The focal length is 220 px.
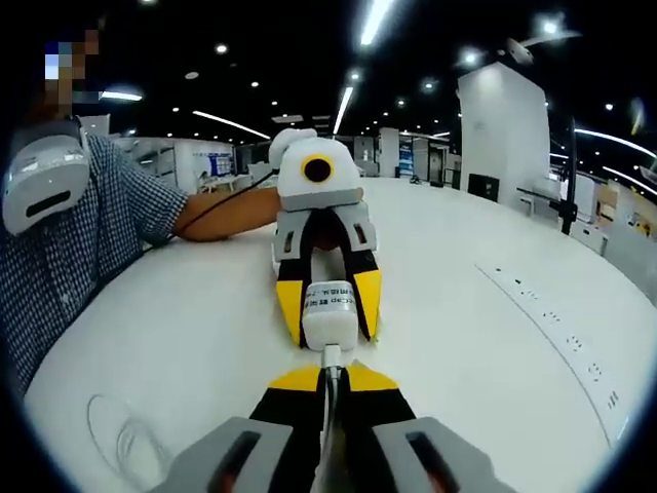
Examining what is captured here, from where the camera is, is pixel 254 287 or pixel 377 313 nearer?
pixel 377 313

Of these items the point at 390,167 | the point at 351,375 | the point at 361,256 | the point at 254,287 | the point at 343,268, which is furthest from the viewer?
the point at 390,167

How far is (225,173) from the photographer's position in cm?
616.9

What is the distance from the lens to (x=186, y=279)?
0.235 m

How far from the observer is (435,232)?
383 millimetres

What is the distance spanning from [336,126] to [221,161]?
12.683 ft

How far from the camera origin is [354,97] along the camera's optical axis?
399.8 cm

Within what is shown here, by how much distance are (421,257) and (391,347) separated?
0.172m

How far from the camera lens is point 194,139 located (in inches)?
192.99

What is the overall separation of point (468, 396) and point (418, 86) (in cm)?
491.5

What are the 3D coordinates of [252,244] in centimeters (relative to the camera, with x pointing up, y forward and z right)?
(2.3, 33.6, -13.2)

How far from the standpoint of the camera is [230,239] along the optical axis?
0.365 m

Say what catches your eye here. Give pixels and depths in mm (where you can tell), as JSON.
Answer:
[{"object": "white table", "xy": [462, 339], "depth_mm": 143}, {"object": "thin white Type-C cable", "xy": [332, 359]}]

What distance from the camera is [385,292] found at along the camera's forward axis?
21.1 cm

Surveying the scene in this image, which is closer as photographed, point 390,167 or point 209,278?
point 209,278

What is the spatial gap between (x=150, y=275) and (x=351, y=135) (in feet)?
22.842

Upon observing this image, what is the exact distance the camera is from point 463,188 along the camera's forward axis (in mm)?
2699

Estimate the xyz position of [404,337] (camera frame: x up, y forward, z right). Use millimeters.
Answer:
(-61, 154, 56)
